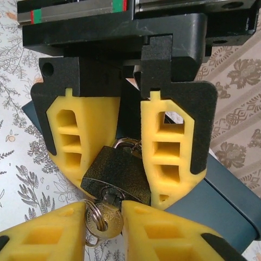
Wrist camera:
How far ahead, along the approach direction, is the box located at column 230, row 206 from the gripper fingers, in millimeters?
18
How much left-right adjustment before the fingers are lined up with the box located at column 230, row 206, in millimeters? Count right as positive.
71
